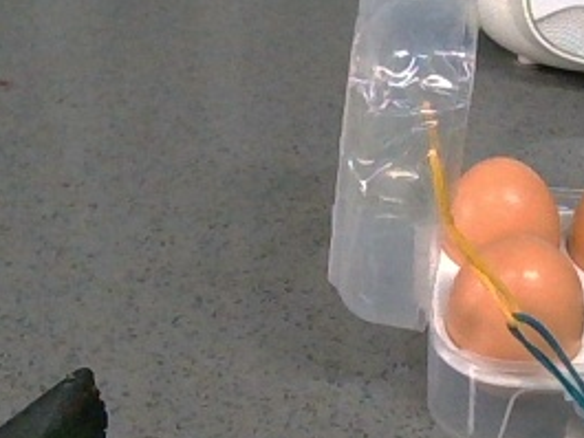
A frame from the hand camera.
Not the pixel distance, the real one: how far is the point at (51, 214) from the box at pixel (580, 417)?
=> 243 mm.
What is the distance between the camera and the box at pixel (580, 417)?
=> 261 mm.
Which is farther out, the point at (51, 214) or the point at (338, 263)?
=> The point at (51, 214).
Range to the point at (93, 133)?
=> 465 mm.
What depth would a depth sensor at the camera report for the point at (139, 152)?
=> 445 mm.
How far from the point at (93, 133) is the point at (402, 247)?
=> 255 mm.
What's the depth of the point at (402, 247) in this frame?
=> 254 mm.
